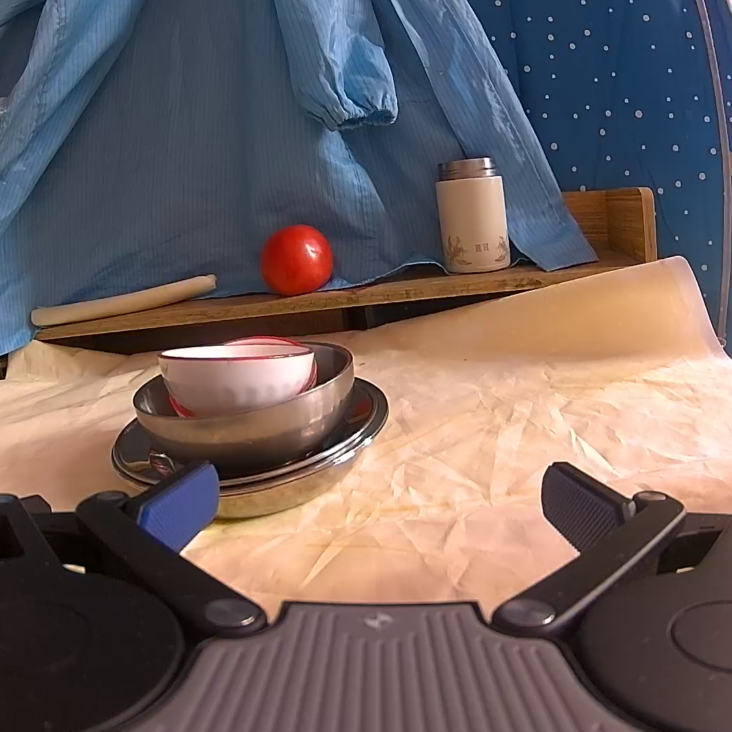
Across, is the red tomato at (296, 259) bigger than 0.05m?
Yes

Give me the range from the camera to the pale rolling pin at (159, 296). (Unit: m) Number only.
0.518

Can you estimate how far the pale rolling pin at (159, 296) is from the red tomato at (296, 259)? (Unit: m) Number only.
0.175

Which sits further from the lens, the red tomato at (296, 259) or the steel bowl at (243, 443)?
red tomato

